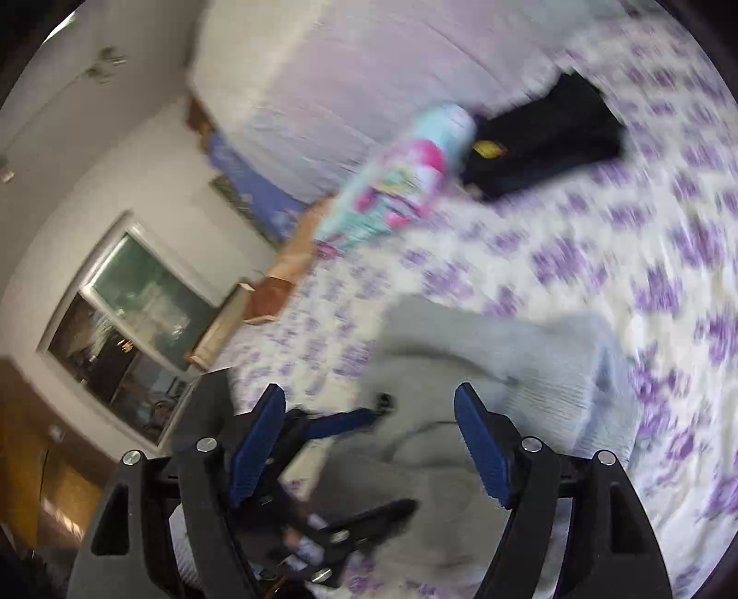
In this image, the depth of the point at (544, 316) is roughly 22.0 cm.
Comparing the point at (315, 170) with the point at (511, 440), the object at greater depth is the point at (315, 170).
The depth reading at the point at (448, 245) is 41.4 cm.
